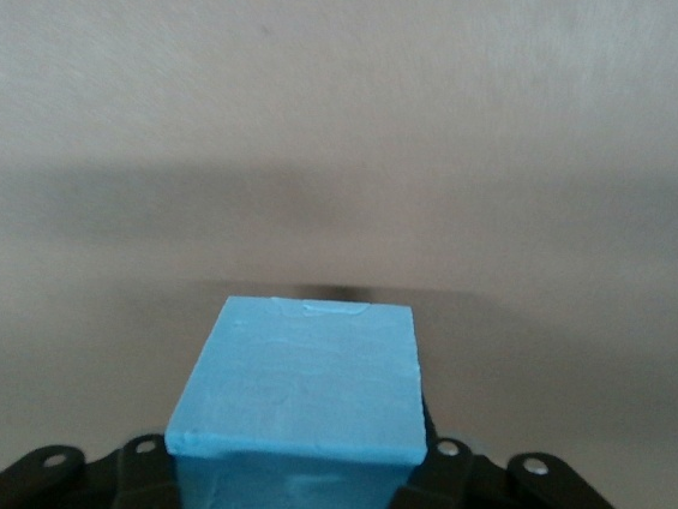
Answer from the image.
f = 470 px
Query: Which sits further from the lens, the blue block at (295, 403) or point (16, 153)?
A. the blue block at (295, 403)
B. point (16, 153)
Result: B. point (16, 153)
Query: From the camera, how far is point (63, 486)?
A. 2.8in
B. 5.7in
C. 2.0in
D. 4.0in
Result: D. 4.0in
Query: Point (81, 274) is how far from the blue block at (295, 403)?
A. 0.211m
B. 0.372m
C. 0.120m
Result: C. 0.120m
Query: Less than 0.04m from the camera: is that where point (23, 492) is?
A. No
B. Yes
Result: A. No
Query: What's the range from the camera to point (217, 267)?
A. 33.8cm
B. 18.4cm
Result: B. 18.4cm
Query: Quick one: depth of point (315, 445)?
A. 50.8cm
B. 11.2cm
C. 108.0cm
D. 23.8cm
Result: B. 11.2cm
